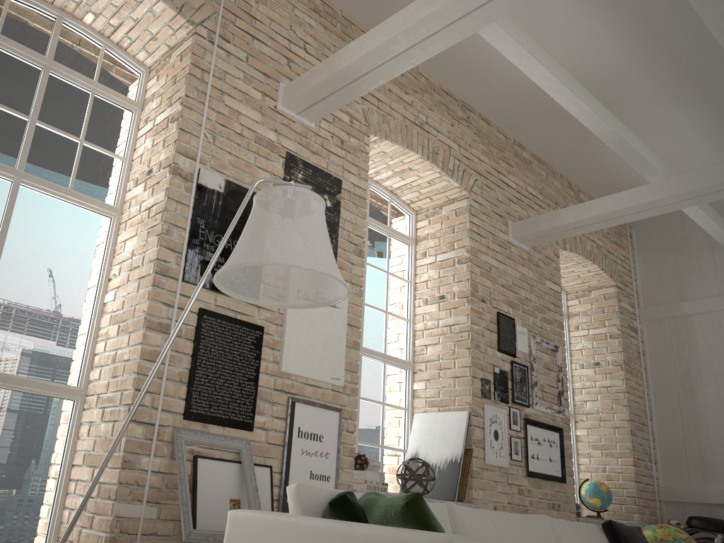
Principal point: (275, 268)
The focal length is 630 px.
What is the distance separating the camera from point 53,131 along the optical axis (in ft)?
14.0

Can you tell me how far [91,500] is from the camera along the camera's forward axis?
11.5ft

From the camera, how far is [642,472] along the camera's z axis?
738cm

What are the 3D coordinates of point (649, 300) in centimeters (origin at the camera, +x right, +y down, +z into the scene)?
(496, 43, 836)

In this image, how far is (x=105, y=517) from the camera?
131 inches

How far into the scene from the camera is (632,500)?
23.6 ft

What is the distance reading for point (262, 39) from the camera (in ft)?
15.7

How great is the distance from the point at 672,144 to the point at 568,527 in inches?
200

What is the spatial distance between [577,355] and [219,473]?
20.2 feet

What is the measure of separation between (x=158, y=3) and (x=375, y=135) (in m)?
2.12

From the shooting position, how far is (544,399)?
6.32 meters

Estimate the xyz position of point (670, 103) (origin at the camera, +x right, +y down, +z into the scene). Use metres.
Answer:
(3.93, -1.64, 6.26)

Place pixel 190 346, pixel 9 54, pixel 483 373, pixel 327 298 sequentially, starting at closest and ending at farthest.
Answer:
pixel 327 298 → pixel 190 346 → pixel 9 54 → pixel 483 373

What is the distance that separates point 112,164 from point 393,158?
267 centimetres

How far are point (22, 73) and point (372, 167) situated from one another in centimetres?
323

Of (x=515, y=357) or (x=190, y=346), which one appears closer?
(x=190, y=346)

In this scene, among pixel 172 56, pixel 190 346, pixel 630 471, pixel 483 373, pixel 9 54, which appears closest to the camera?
pixel 190 346

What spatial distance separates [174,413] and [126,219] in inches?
56.0

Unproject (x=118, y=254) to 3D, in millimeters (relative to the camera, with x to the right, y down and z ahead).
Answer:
(-1058, -95, 4256)

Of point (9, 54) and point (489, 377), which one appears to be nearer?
point (9, 54)

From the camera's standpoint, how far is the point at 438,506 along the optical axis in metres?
3.01

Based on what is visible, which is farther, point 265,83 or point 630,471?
point 630,471

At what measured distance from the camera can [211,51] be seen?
14.5ft
